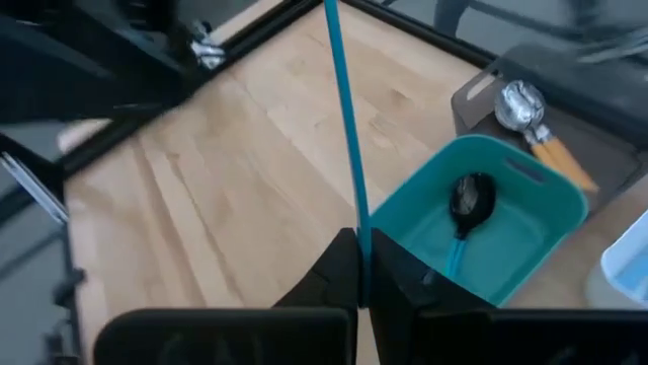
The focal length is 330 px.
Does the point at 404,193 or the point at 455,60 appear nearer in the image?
the point at 404,193

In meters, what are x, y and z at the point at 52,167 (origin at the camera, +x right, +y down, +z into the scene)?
(-0.558, -0.034, 0.665)

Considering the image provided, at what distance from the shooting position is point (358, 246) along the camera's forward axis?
0.09 meters

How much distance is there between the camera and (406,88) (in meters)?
0.54

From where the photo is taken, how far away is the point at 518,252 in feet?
1.17

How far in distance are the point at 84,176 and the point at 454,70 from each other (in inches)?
29.28

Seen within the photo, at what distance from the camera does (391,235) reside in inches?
15.07

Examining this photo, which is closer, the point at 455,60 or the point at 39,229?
the point at 455,60

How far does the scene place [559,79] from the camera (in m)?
0.41

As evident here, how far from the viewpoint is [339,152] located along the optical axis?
0.51 metres

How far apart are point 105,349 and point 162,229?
0.56 m

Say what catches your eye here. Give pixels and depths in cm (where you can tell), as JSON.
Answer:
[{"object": "teal bin", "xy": [527, 238], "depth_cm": 36.1}, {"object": "dark spoon", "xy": [468, 203], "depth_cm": 37.7}, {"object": "light-blue utensil handle", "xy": [347, 121]}]

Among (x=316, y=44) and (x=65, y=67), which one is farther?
(x=316, y=44)

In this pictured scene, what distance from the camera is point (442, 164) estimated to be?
37.4 centimetres

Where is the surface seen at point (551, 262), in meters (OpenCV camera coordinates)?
(0.239, 0.082, 0.345)

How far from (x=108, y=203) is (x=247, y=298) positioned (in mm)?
371

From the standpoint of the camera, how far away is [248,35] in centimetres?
74.8

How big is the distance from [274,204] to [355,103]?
218 mm
